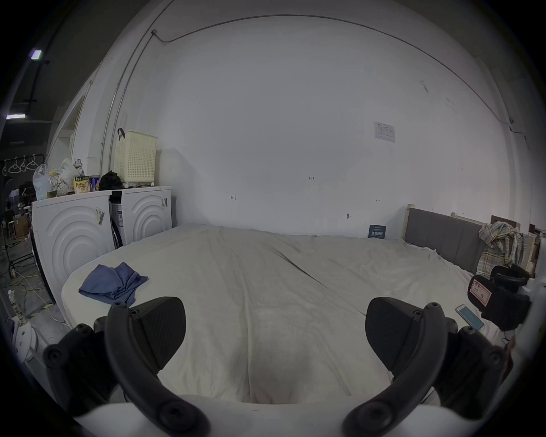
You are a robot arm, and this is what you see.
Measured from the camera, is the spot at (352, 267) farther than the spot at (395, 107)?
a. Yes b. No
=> b. No
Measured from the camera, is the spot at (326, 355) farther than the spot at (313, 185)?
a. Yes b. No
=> b. No
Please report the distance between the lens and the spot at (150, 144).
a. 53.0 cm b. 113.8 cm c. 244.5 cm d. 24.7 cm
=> b. 113.8 cm
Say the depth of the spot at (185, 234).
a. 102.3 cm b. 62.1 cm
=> a. 102.3 cm
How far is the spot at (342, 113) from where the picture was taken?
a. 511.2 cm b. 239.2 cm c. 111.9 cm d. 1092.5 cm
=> c. 111.9 cm
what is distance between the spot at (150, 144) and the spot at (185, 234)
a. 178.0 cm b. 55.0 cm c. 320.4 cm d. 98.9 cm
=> d. 98.9 cm
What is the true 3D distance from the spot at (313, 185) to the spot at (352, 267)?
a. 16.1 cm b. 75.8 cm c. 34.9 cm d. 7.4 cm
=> b. 75.8 cm
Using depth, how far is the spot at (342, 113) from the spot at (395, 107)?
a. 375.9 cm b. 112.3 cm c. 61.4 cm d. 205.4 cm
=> c. 61.4 cm
